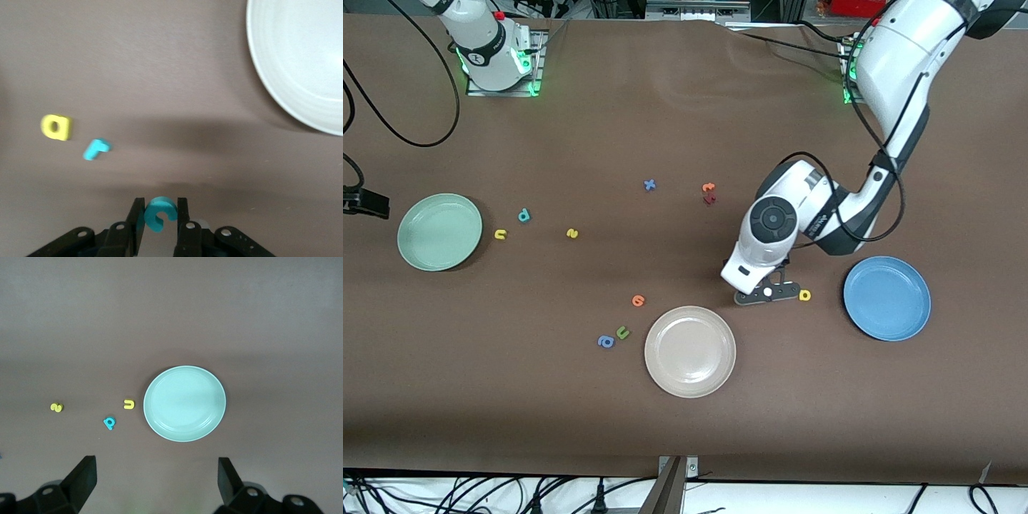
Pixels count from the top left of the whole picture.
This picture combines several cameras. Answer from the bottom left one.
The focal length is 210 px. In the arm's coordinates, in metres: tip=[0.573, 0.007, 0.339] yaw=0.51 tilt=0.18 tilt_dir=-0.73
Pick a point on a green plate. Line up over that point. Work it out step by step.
Green plate: at (185, 403)
Spot straight below the gripper: (157, 370)
Gap right in the image ~ 0.065 m
Gap up in the image ~ -0.086 m
Image right, in the arm's axes = (cos(yaw), sin(yaw)) = (cos(0.51), sin(0.51)) = (0.873, 0.488)
Image up, in the arm's axes = (-sin(yaw), cos(yaw)) = (-0.488, 0.873)
Move = gap right * image right + gap up * image up = 0.065 * (0.873, 0.488) + (-0.086) * (-0.488, 0.873) = (0.099, -0.043) m
Goal = tip + move = (0.573, 0.007) + (0.099, -0.043) = (0.672, -0.036) m
Distance to move = sqrt(0.099**2 + (-0.043)**2) = 0.108 m
Lined up before moving (within 0.02 m)? 0.108 >= 0.02, so no
